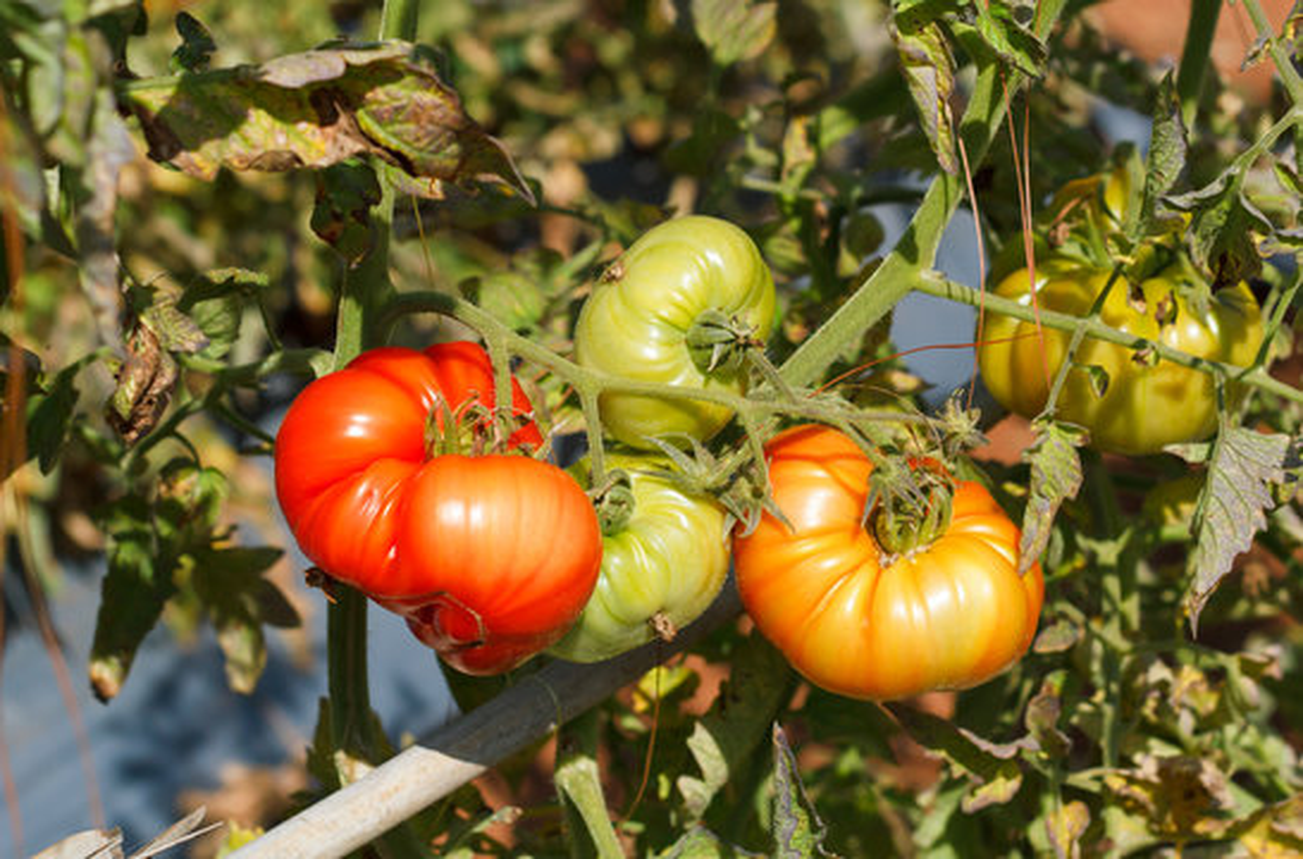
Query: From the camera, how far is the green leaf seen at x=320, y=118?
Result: About 42.7 cm
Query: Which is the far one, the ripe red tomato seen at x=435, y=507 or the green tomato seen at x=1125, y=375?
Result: The green tomato
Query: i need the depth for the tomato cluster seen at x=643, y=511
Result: About 46.7 cm
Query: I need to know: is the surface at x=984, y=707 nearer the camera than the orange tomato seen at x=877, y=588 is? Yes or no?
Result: No
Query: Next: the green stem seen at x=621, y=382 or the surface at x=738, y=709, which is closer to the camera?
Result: The green stem seen at x=621, y=382
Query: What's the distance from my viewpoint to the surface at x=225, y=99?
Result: About 42.0 cm
